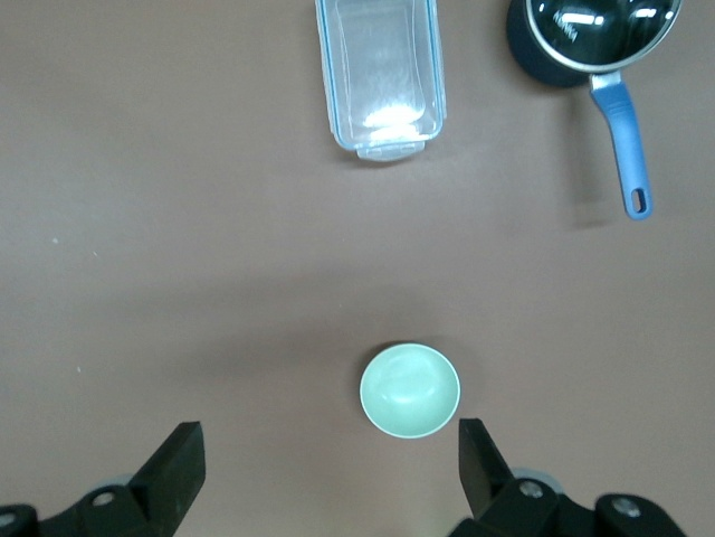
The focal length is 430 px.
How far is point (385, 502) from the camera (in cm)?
66.3
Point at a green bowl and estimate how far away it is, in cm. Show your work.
Location: (410, 389)
Endpoints: (360, 391), (460, 391)
Size in pixels = 460 - 360 = 100 px
True size ≈ 14.0 cm
Depth = focal length · true size / size in pixels = 430 · 14.0 / 100 = 60.2 cm
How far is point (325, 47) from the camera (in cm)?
52.0
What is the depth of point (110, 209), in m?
0.608
